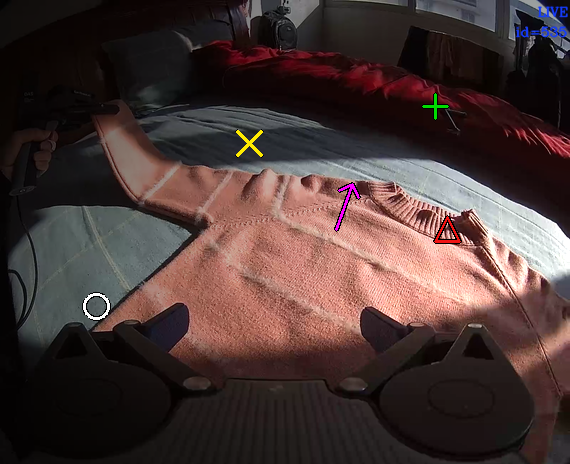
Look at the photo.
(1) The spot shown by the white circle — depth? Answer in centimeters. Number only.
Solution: 24.8
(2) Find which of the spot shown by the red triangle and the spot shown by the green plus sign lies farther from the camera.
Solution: spot shown by the green plus sign
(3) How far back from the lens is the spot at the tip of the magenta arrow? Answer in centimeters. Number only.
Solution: 38.9
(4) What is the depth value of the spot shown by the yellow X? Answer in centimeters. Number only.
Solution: 53.3
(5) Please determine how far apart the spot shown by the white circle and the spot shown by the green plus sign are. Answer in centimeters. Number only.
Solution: 79.5
